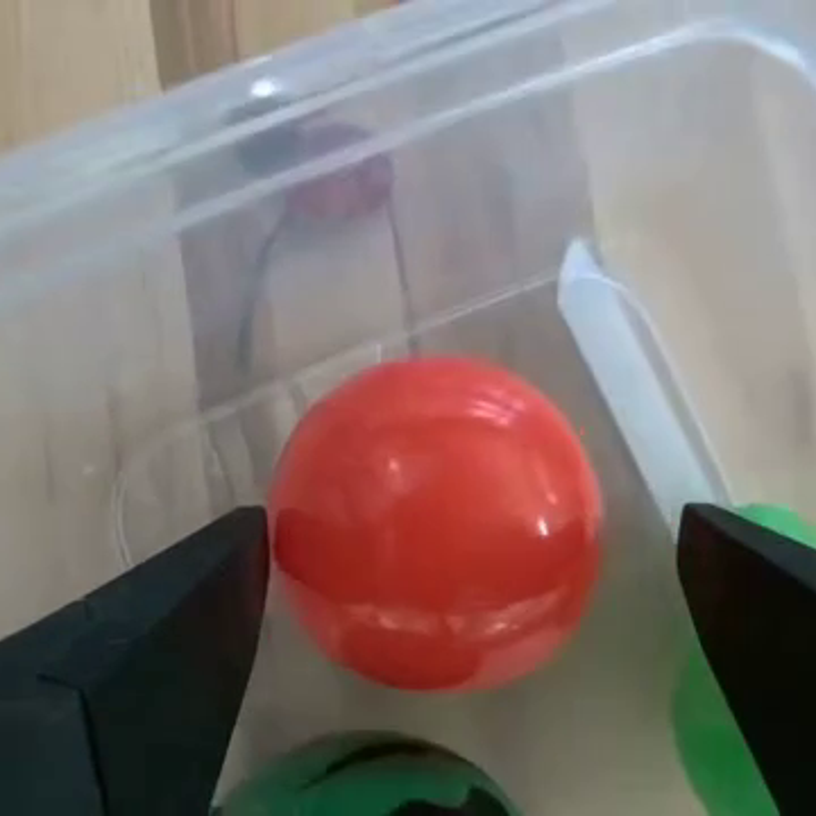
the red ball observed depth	104 millimetres
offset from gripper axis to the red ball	left by 6 millimetres and up by 5 millimetres
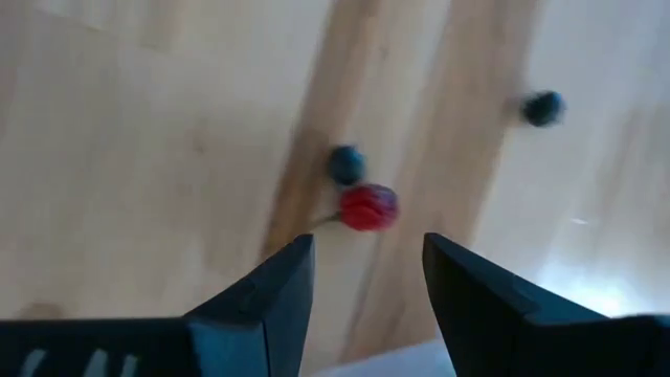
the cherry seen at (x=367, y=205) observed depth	124 millimetres
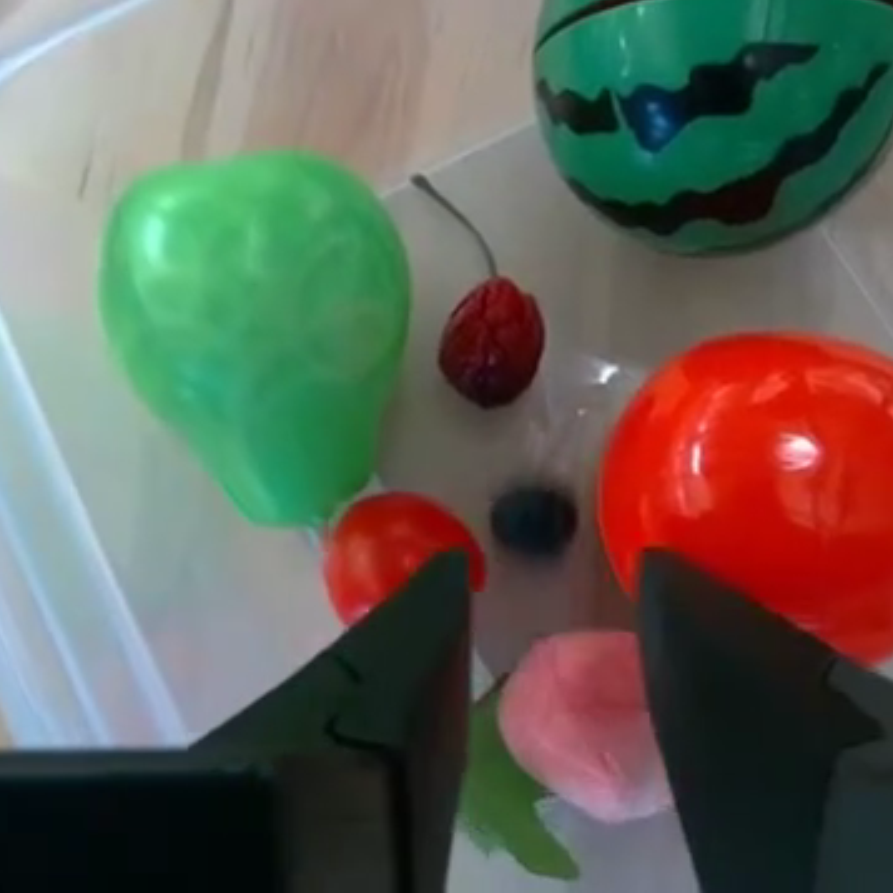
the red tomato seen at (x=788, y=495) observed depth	107 millimetres
